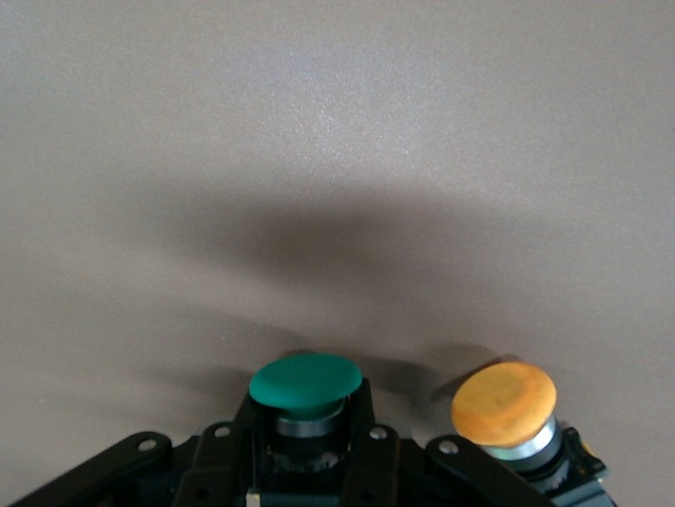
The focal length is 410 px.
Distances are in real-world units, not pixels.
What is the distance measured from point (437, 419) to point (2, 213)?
0.198 metres

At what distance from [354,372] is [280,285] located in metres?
0.047

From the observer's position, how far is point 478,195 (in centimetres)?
15.4

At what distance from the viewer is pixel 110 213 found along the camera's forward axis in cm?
16.1

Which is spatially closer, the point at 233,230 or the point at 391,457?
the point at 391,457

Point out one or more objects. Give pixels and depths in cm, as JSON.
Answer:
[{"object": "green-capped button", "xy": [307, 383], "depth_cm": 13.5}, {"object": "orange-yellow-capped button", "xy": [505, 404], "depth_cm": 14.7}]

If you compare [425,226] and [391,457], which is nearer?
[391,457]

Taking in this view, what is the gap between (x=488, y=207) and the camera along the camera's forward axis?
0.154 m

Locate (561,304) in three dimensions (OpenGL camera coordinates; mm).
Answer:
(87, -20, -160)

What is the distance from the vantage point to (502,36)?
143 millimetres

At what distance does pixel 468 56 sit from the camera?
5.70 inches

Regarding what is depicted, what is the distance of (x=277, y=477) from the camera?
0.119 meters

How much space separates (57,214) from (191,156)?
6.1 cm

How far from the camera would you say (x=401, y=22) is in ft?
0.472

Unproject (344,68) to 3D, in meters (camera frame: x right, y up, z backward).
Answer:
(0.002, 0.068, -0.147)

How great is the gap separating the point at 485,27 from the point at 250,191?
4.07 inches

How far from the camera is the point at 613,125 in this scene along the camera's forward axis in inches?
5.78

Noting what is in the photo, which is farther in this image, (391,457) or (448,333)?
(448,333)
